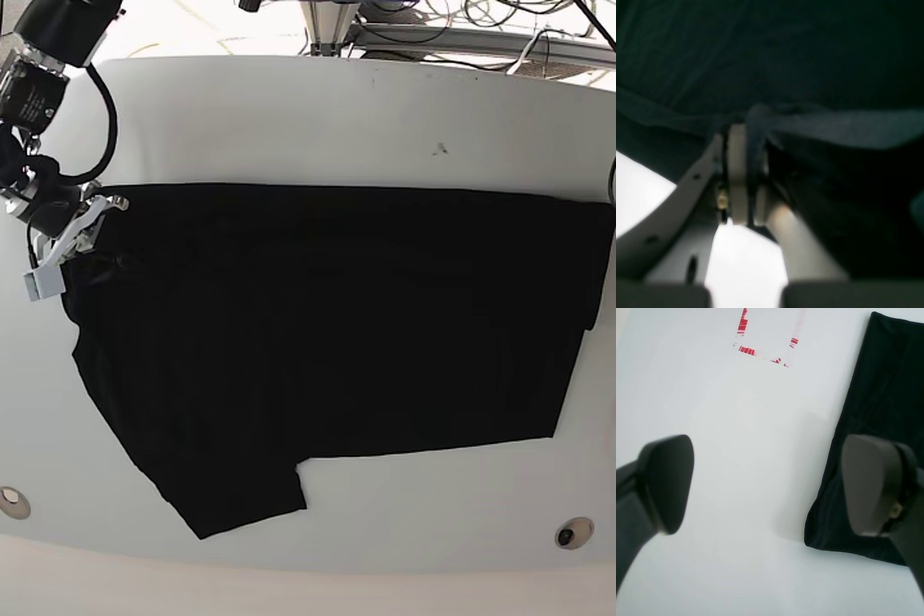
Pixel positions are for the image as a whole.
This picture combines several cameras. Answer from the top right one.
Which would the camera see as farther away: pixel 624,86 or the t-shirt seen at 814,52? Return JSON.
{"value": "pixel 624,86"}
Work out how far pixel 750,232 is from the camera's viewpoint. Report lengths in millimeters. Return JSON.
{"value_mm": 232}
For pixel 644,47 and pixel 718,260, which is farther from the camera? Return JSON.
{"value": "pixel 644,47"}
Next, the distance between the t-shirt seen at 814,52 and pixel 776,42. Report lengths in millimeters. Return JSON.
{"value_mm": 46}
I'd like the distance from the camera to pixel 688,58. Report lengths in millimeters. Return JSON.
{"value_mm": 307}
